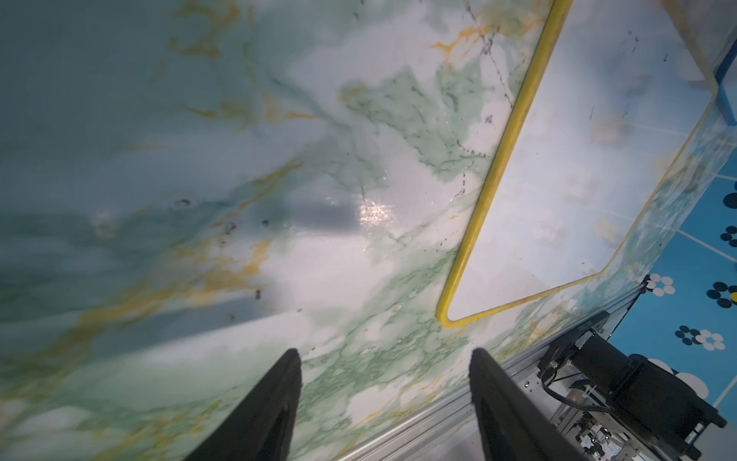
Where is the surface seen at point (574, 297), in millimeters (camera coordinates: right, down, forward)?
(263, 97, 343)

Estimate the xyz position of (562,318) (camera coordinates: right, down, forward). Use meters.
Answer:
(0.260, 0.129, 0.360)

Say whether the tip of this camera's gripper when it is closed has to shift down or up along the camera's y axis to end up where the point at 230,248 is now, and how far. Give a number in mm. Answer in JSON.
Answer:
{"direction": "up", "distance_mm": 41}

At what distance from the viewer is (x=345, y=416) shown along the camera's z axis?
0.584 ft

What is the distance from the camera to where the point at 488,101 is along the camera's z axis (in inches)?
4.70

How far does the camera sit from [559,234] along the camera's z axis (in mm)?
225

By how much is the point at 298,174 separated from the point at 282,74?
2.9cm

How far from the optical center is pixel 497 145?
0.136m

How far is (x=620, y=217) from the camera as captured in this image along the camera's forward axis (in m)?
0.288

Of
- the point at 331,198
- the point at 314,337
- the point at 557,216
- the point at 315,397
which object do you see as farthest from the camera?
the point at 557,216

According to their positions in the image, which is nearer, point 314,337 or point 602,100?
point 314,337

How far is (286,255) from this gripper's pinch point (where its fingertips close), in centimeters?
5.2

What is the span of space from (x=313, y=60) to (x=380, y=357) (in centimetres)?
15.8

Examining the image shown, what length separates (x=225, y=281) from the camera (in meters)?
0.093

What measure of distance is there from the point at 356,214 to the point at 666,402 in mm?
495

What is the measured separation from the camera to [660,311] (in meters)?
0.587

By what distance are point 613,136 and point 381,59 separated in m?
0.209

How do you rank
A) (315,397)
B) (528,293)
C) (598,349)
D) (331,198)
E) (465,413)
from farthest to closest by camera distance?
(598,349)
(465,413)
(528,293)
(315,397)
(331,198)

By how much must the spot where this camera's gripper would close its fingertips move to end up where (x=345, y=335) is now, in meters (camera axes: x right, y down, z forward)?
(-0.017, 0.008, 0.045)

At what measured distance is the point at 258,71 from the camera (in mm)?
72

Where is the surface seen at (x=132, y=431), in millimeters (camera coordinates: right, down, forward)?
(-96, 78, 101)

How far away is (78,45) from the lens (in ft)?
0.180

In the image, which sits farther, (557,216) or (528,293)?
(528,293)

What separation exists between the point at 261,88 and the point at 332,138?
0.026 m

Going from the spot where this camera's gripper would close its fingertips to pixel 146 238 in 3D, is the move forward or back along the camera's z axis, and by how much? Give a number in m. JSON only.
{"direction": "back", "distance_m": 0.019}

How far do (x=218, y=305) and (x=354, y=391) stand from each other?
11.5 cm
